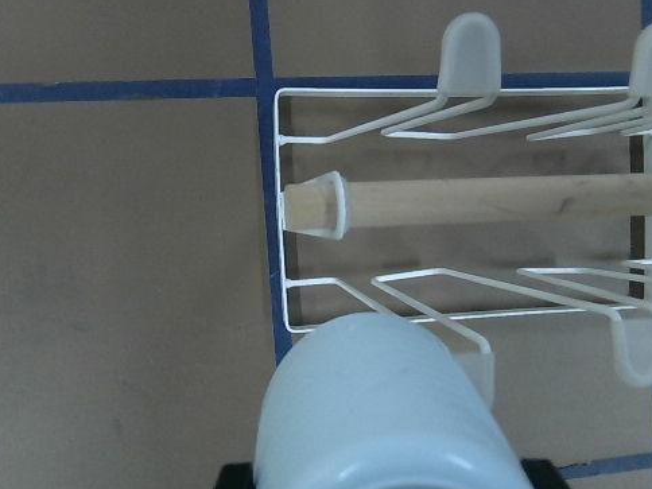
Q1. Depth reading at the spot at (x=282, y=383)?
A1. The camera is 16.3 centimetres from the spot at (x=282, y=383).

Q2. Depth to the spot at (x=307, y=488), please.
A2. It's roughly 11.3 centimetres from the lens.

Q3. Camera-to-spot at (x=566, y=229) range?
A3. Roughly 37.7 centimetres from the viewpoint.

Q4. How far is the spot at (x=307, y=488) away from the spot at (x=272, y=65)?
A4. Around 27.6 centimetres.

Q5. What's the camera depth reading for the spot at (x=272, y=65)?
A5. I'd say 34.8 centimetres.

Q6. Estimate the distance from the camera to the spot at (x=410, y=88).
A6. Depth: 35.9 centimetres.

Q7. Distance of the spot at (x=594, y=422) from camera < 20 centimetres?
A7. no

